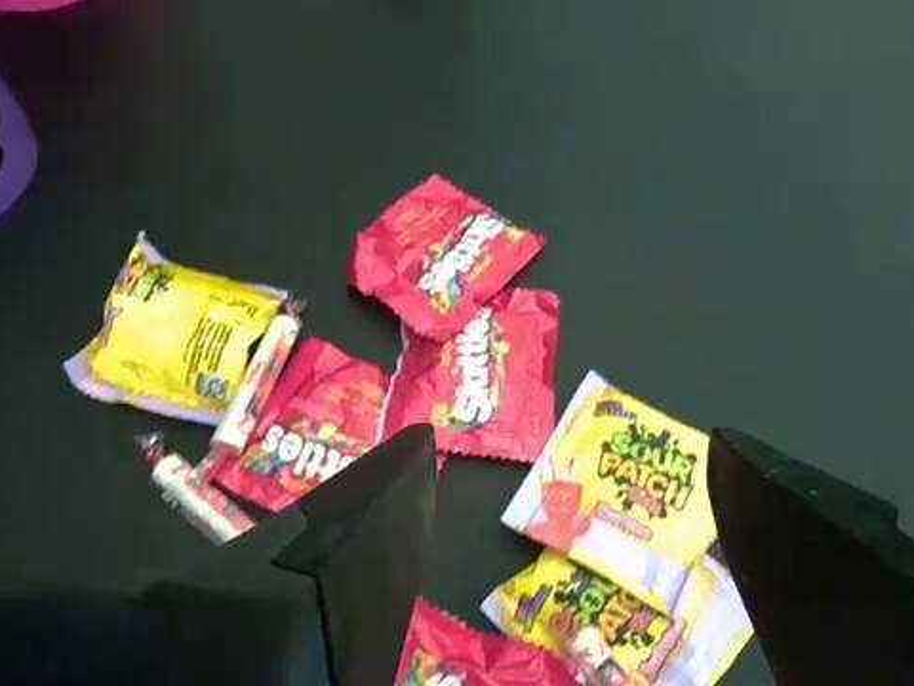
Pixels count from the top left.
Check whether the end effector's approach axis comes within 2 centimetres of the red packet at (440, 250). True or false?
false
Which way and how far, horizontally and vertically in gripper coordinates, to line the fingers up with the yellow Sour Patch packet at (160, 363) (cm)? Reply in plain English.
In gripper coordinates, pointing the fingers straight at the yellow Sour Patch packet at (160, 363) calls for a shift of 16.0 centimetres to the left and 4.0 centimetres down.
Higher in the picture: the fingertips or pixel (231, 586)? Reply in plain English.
The fingertips are higher in the picture.
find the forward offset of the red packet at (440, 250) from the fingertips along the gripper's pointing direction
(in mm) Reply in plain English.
The approach depth from the fingertips to the red packet at (440, 250) is about 194 millimetres.
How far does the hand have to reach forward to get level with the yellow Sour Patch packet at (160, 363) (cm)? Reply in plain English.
Measured along the approach axis, the fingertips are short of the yellow Sour Patch packet at (160, 363) by 13.9 centimetres.
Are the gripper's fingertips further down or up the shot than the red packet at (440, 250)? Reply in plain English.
The gripper's fingertips are further down in the shot.
